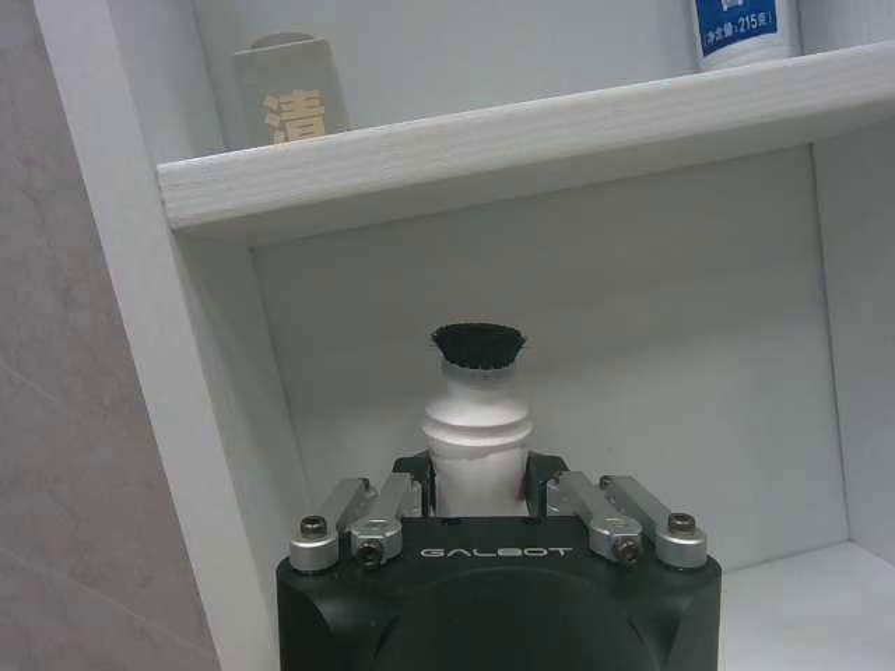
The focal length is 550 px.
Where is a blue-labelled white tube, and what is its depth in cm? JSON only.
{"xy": [744, 31], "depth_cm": 21.9}
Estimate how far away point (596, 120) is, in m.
0.155
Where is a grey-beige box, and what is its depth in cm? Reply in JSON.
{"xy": [290, 87], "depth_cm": 17.9}
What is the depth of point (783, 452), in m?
0.269
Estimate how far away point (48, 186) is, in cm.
22.5
